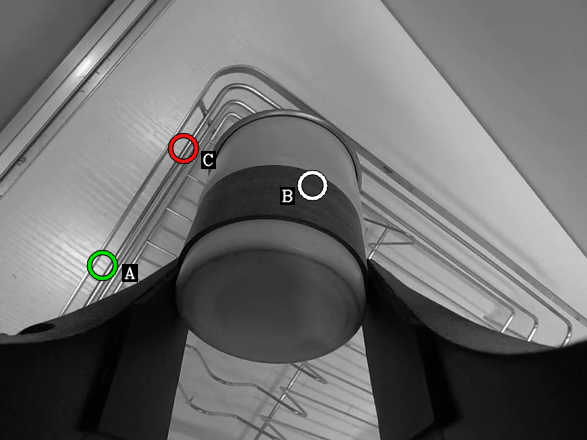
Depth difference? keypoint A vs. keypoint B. 16.9 cm behind.
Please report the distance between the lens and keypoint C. The camera is 28.9 cm from keypoint C.
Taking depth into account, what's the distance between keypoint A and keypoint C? Roughly 11.6 cm in a straight line.
